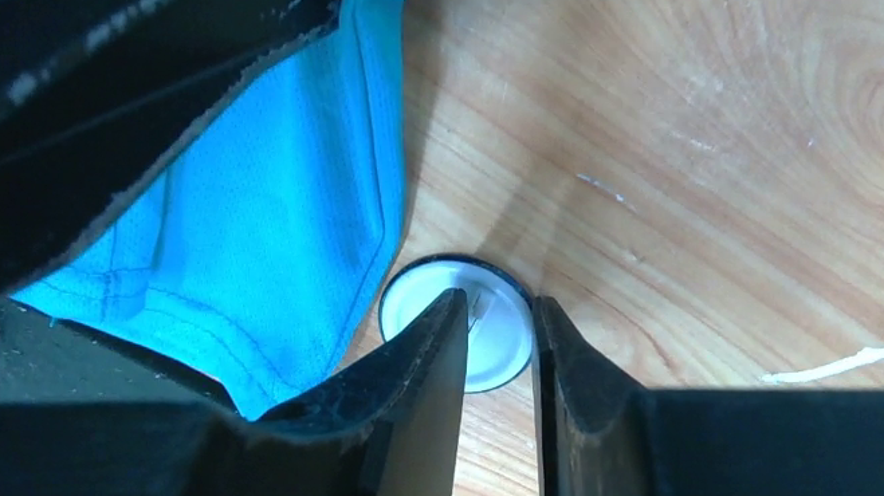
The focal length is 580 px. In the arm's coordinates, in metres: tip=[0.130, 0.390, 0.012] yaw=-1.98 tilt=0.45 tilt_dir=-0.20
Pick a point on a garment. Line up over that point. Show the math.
Garment: pixel (230, 276)
Going straight down, the gripper lands at: (495, 303)
Gap right in the picture: about -0.070 m
Gap up in the picture: about 0.006 m
Picture right, in the arm's axes = (cos(yaw), sin(yaw)) = (cos(-1.98), sin(-1.98)) = (-0.398, -0.917)
Picture up, in the arm's axes = (-sin(yaw), cos(yaw)) = (0.917, -0.398)
Move = gap right * picture right + gap up * picture up = -0.070 * (-0.398, -0.917) + 0.006 * (0.917, -0.398) = (0.033, 0.062) m
New position = tip + move = (0.130, 0.390) + (0.033, 0.062) = (0.163, 0.452) m
Distance to move = sqrt(0.033^2 + 0.062^2) = 0.070 m
Already lined up (within 0.02 m)? 0.070 >= 0.02, so no
